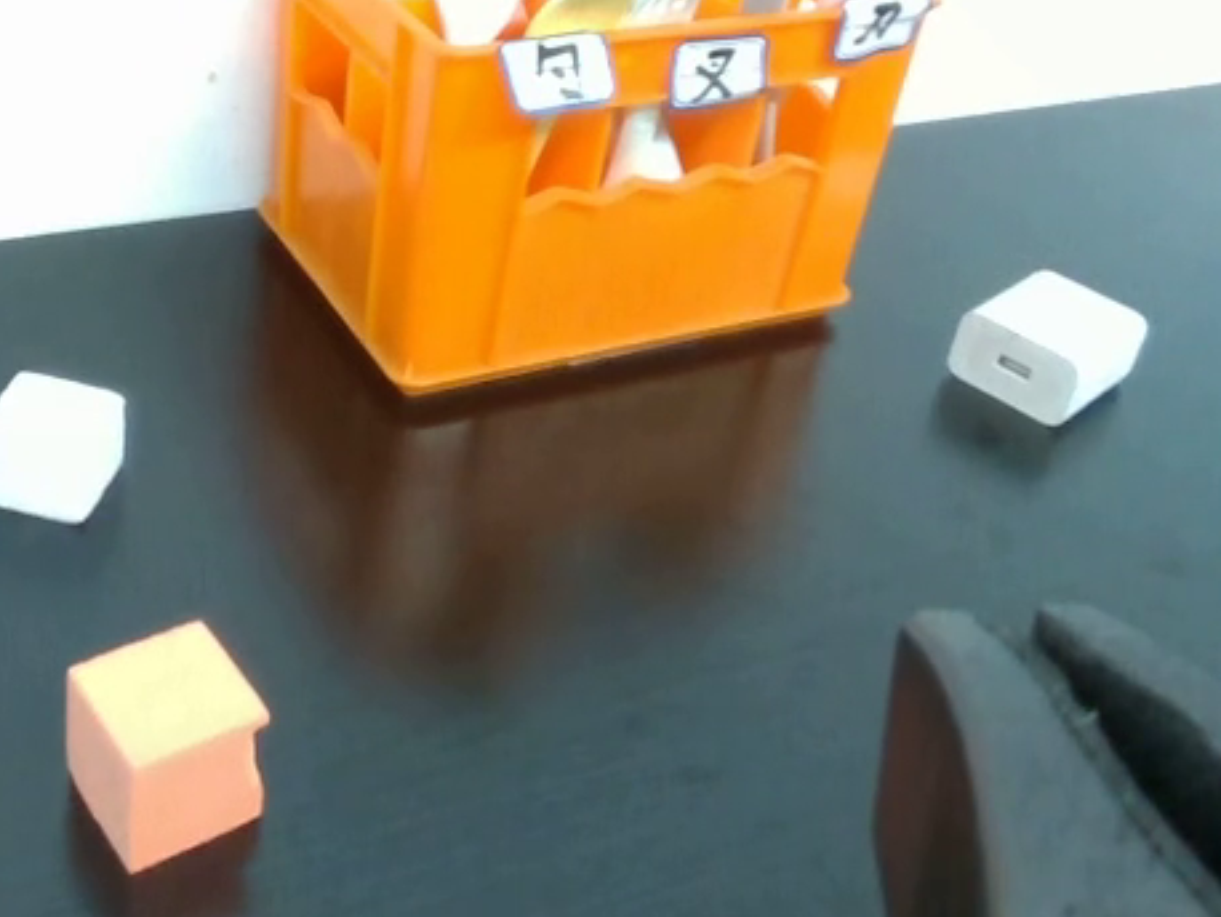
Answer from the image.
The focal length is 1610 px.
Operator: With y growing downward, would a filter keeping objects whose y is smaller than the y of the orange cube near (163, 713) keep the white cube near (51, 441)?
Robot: yes
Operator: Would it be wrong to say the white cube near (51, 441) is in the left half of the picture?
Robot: no
